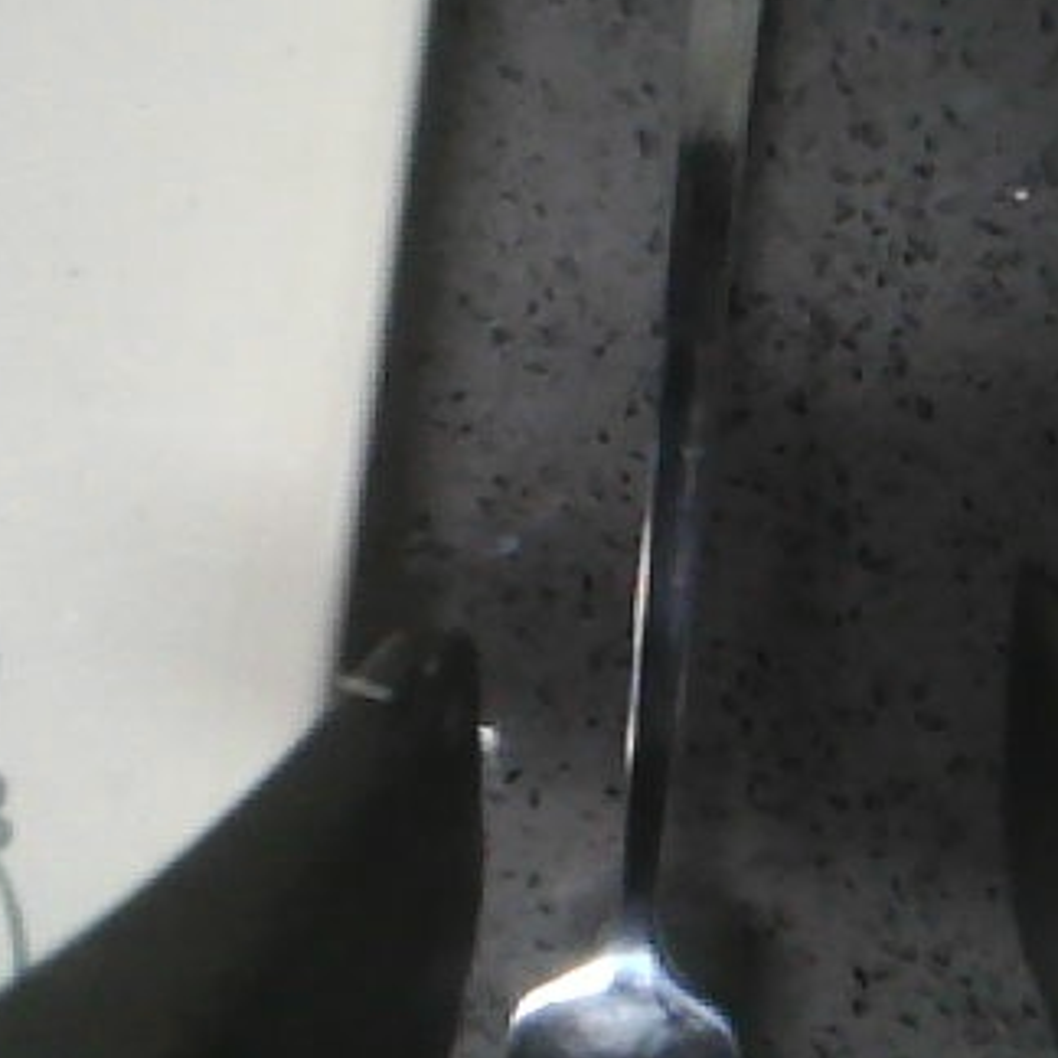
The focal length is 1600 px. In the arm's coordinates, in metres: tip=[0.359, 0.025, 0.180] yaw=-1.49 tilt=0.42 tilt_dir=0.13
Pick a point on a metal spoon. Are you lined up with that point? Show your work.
Metal spoon: pixel (612, 1043)
Spot straight below the gripper: (771, 624)
Error right in the image ≈ -0.019 m
Error up in the image ≈ -0.045 m
Image right, in the arm's axes = (cos(yaw), sin(yaw)) = (cos(-1.49), sin(-1.49)) = (0.081, -0.997)
Image up, in the arm's axes = (-sin(yaw), cos(yaw)) = (0.997, 0.081)
Move = error right × image right + error up × image up = -0.019 × (0.081, -0.997) + (-0.045) × (0.997, 0.081) = (-0.046, 0.015) m
New position = tip + move = (0.359, 0.025) + (-0.046, 0.015) = (0.313, 0.040) m
Distance to move = √((-0.046)² + 0.015²) = 0.048 m
Lined up (within 0.02 m)? 0.048 ≥ 0.02, so no
